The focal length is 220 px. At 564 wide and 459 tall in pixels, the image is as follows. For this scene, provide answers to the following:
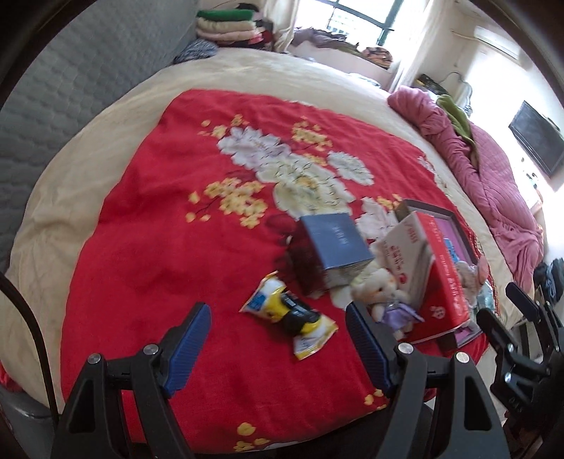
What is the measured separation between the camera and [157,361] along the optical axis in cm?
6.7

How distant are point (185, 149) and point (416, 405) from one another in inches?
16.74

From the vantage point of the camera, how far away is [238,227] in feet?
0.92

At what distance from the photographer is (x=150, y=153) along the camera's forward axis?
0.968ft

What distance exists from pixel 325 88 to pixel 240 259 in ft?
3.14

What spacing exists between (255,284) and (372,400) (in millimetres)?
214

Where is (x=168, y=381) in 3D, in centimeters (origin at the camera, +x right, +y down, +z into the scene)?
(-4.1, 4.9, 6.1)

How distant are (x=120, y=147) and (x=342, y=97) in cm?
87.0

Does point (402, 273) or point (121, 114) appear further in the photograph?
point (121, 114)

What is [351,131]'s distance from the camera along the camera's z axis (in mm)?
532

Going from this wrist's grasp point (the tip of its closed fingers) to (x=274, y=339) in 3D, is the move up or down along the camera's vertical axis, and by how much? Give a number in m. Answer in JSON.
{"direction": "down", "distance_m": 0.065}

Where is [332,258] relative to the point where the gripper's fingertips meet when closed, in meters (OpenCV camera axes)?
(0.055, -0.023, 0.094)

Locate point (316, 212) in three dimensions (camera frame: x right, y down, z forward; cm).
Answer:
(5.7, -5.4, 33.4)

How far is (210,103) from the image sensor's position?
41.9 centimetres

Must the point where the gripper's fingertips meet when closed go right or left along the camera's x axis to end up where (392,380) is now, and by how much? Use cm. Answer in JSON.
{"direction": "right", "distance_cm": 4.1}

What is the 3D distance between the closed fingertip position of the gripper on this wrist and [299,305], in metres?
0.10

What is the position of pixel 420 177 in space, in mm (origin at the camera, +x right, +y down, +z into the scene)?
(396, -196, 497)

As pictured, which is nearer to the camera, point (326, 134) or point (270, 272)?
point (270, 272)

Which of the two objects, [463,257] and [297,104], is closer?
[463,257]

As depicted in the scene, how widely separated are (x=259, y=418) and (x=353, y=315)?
0.17 meters

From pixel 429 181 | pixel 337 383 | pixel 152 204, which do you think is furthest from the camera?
pixel 429 181

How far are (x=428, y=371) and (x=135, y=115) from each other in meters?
0.65

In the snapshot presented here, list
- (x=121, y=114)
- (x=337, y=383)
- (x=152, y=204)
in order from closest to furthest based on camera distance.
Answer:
(x=337, y=383) < (x=152, y=204) < (x=121, y=114)

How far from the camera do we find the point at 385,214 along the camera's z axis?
0.37m

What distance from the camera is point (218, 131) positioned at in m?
0.40

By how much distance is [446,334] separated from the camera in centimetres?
25.2

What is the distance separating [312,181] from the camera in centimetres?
36.9
